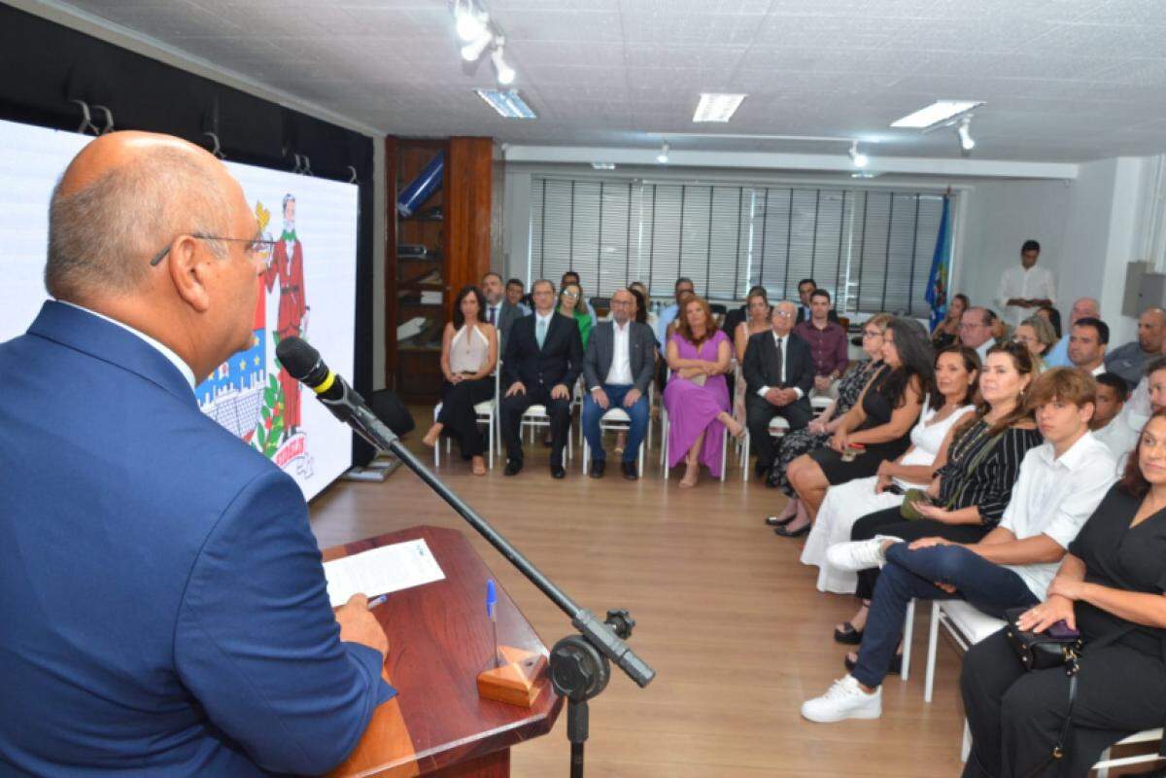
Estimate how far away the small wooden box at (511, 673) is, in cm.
131.1
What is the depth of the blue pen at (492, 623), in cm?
148.8
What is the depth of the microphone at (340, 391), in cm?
125.6
